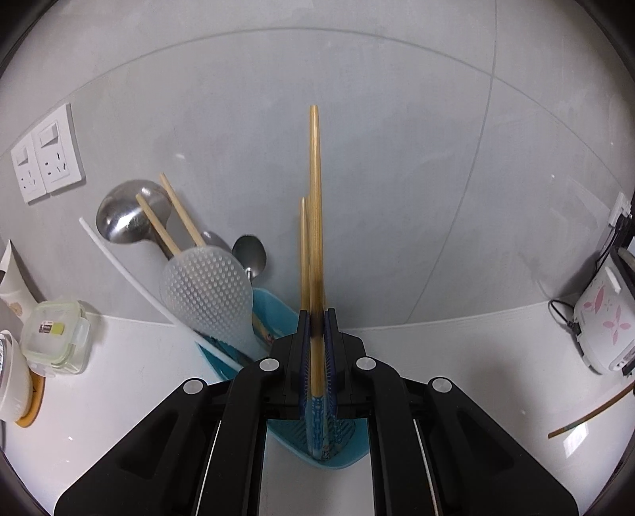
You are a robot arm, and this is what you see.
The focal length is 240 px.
Input: From the camera, how far is the spot at (485, 172), in centimeters?
Output: 18.5
Input: The spot at (253, 69) and the spot at (267, 164): distance, in centimeters?
Output: 7.8
Input: Given the spot at (253, 69) and the spot at (284, 277), return the one closer to the camera.
Output: spot at (253, 69)
Input: How long would a straight line from the spot at (147, 234) to the spot at (418, 280) be, in centimeters?
Output: 28.2
Input: So which is further, the spot at (267, 164) or the spot at (418, 280)?
Output: spot at (418, 280)
Input: Could you estimate how far the spot at (147, 234) is from the camera, in centimeters?
Output: 13.8
